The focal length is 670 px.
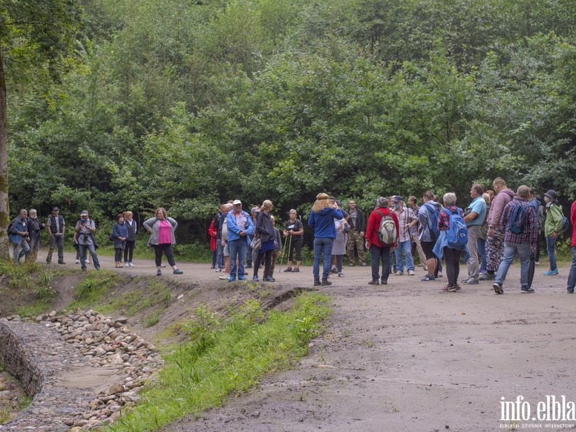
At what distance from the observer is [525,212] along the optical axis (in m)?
11.9

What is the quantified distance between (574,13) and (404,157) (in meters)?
15.4

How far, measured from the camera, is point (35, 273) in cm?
2006

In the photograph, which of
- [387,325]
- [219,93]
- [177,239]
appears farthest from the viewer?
[219,93]

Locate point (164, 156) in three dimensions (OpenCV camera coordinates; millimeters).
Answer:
(-5218, -2491, 28155)

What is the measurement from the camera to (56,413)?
9.73 m

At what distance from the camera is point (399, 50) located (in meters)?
35.6

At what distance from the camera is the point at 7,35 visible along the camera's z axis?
748 inches

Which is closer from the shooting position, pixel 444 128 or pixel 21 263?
pixel 21 263

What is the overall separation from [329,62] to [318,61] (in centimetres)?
68

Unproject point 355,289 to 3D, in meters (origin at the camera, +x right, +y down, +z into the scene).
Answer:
(1.32, 1.46, 13.18)

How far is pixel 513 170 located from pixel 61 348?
51.4 ft

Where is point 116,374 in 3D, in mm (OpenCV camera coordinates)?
(-3173, 2926, 12306)

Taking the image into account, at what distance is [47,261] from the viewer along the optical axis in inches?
868

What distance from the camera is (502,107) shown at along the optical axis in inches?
934

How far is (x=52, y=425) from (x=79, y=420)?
404mm

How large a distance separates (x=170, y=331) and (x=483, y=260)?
7163 millimetres

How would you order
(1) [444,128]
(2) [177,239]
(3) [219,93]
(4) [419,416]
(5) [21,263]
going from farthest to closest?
1. (3) [219,93]
2. (2) [177,239]
3. (1) [444,128]
4. (5) [21,263]
5. (4) [419,416]

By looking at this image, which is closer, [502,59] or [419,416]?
[419,416]

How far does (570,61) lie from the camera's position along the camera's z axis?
22113 millimetres

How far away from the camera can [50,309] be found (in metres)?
19.0

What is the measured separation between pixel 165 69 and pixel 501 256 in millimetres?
26861
